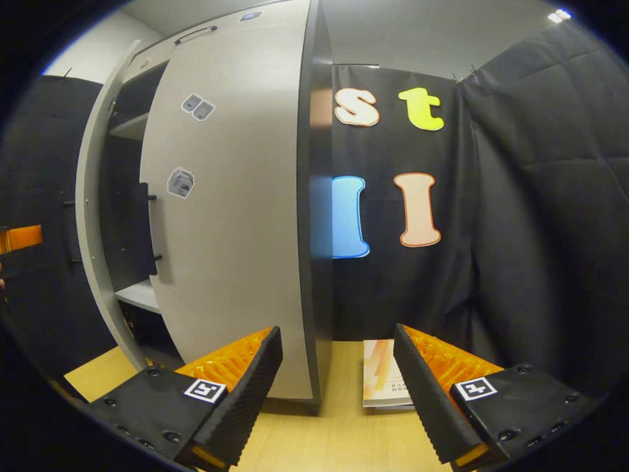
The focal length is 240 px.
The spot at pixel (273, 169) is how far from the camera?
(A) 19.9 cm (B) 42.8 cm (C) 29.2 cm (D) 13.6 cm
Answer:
(C)
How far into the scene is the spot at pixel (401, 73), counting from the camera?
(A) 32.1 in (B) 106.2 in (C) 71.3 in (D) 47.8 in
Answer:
(A)
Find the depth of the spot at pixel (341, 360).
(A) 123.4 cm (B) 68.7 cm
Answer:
(B)
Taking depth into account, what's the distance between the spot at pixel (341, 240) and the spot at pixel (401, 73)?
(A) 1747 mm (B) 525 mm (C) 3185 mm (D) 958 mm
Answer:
(D)
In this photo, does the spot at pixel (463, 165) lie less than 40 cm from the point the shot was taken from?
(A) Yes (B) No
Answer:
(B)
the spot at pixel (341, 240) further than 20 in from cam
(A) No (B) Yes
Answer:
(B)
